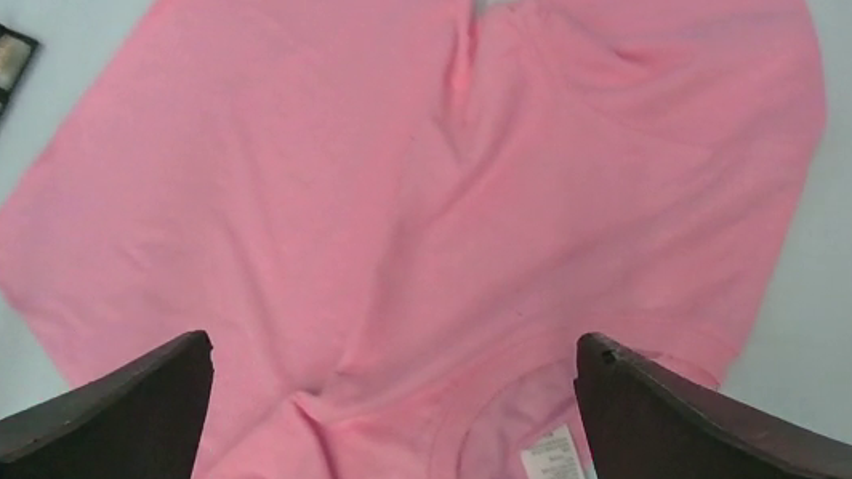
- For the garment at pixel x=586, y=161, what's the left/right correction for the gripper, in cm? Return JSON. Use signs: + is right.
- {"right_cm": 11.7}
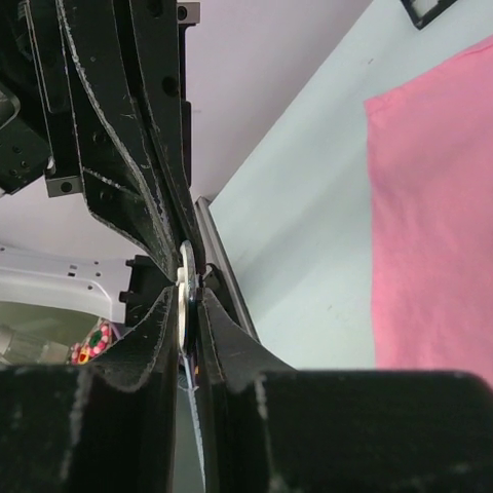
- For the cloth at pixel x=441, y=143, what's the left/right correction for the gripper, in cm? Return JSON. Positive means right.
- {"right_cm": 23.7}
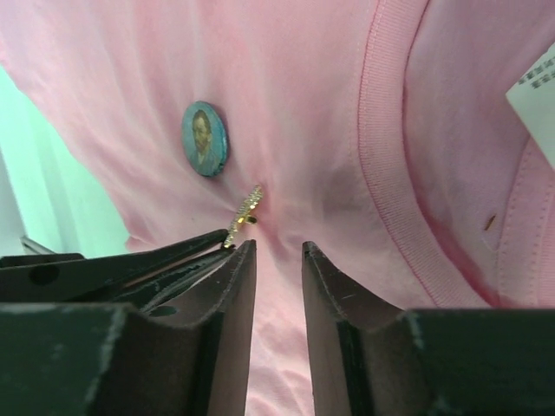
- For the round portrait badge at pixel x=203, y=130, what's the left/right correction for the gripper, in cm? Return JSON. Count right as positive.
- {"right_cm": -4.3}
